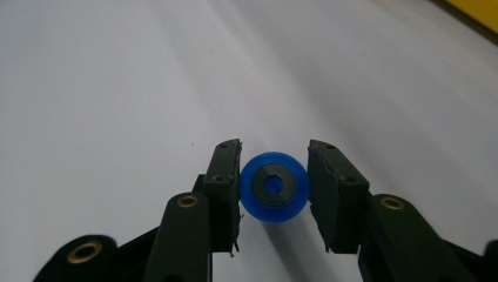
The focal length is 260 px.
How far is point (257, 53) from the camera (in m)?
0.176
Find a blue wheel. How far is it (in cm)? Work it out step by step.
Position in the image: (274, 176)
Edge pixels: (274, 152), (274, 222)
Span in pixels = 222 - 152 = 70 px
Actual span ~ 2.4 cm
Depth = focal length * actual span / span in pixels = 260 * 2.4 / 70 = 8.9 cm
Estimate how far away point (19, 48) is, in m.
0.204
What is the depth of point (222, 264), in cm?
11.8
